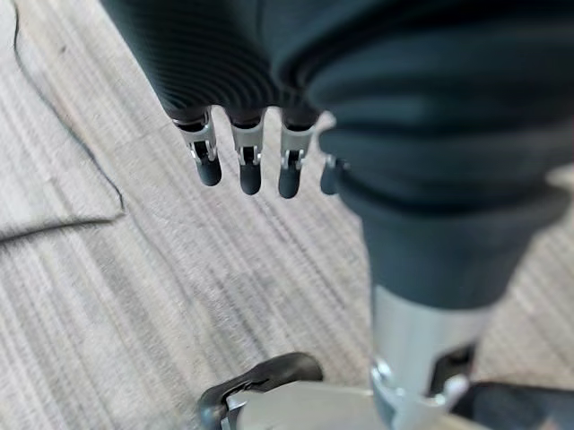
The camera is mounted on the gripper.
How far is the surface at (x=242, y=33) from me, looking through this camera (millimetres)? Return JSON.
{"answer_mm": 52}
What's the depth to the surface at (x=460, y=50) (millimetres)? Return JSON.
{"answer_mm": 36}
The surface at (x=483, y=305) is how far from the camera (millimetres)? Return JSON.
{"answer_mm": 63}
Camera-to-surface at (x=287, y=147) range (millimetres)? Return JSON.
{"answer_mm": 149}
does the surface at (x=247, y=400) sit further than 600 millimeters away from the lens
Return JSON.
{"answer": false}
